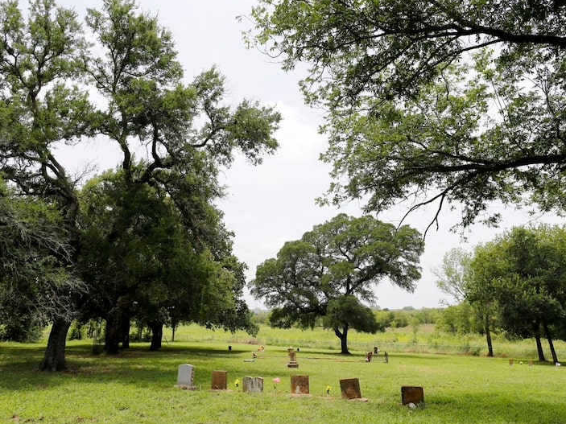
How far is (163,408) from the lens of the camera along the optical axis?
938 cm

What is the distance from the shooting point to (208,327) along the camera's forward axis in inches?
1372

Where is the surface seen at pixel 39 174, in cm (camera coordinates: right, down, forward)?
(-970, -147, 1625)

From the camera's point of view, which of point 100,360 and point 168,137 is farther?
point 100,360

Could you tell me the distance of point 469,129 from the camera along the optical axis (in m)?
9.92

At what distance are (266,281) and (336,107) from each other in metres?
31.6

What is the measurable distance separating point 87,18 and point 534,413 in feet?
67.3

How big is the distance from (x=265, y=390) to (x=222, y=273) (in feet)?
52.2

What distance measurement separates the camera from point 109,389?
39.5 feet

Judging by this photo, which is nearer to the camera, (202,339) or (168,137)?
(168,137)

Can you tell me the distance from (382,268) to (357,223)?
4.95m

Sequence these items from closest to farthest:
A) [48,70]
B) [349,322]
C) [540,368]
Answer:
[48,70], [540,368], [349,322]

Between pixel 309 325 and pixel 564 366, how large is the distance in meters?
19.8

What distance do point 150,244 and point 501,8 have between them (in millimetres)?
13998

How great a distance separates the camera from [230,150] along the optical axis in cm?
1788

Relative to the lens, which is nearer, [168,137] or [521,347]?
[168,137]

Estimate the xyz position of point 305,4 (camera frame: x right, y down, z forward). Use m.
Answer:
(0.34, -3.08, 6.02)

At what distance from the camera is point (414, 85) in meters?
7.57

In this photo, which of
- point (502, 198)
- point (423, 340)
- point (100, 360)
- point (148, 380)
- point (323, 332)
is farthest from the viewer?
point (323, 332)

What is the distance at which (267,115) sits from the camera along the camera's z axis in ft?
58.2

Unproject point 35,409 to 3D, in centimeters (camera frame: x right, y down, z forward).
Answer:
(-563, 450, 929)

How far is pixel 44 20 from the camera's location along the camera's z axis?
639 inches

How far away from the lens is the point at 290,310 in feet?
124
